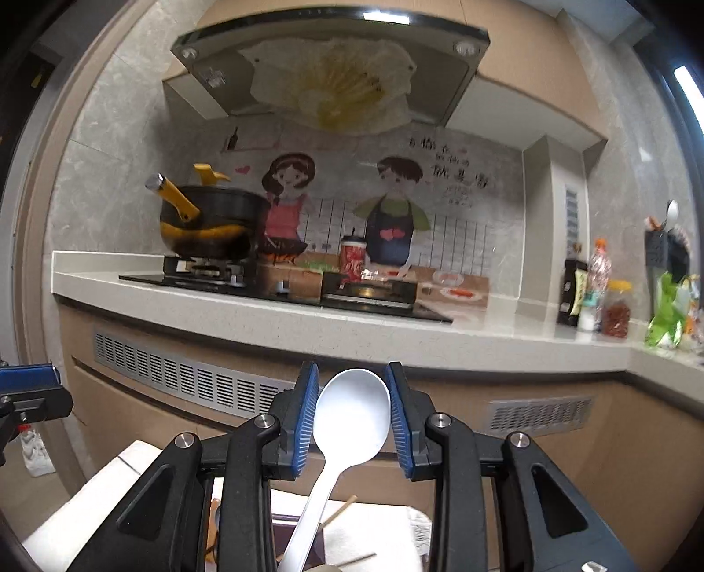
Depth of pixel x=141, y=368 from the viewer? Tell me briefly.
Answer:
About 385 millimetres.
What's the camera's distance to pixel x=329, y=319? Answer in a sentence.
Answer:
I'd say 339 millimetres.
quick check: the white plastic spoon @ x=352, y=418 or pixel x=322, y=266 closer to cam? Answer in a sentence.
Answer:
It looks like the white plastic spoon @ x=352, y=418 is nearer.
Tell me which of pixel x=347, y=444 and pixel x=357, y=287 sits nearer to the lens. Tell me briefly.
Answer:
Pixel x=347, y=444.
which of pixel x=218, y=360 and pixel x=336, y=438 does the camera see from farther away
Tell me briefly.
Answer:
Pixel x=218, y=360, by depth.
